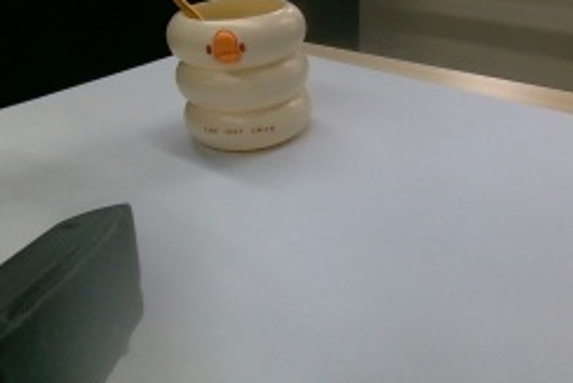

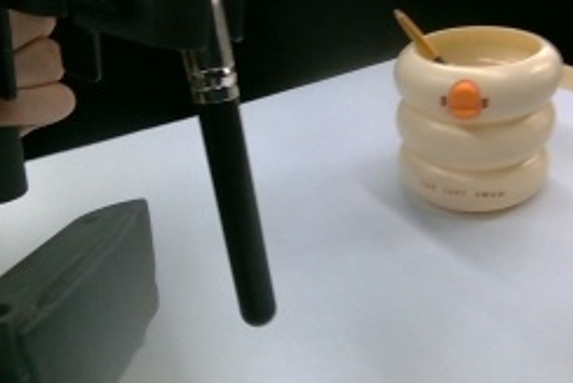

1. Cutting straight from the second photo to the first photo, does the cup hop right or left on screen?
left
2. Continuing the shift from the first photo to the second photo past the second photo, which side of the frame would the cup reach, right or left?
right
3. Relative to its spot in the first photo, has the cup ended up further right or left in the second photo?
right
